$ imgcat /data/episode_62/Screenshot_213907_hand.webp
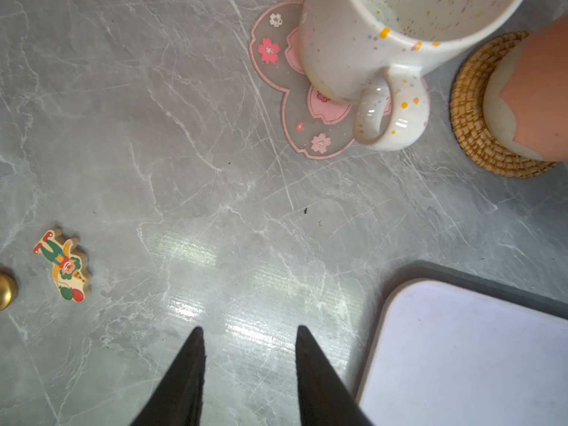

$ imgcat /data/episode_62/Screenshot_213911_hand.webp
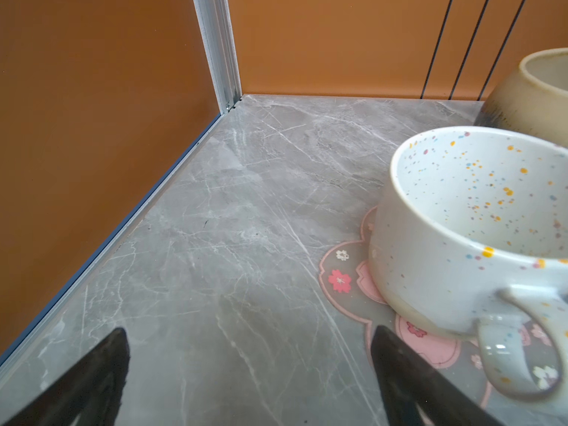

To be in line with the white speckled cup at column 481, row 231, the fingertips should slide 16 cm right.
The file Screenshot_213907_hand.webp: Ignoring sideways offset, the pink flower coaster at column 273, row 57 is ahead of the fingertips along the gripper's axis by 16 cm.
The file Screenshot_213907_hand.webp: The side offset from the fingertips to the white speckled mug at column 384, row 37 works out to 6 cm right.
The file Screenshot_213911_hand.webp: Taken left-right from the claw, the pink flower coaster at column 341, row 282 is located 7 cm right.
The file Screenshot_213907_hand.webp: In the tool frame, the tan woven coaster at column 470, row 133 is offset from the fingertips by 18 cm right, 4 cm up and 14 cm forward.
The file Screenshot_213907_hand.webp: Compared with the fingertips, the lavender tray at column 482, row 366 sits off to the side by 19 cm right.
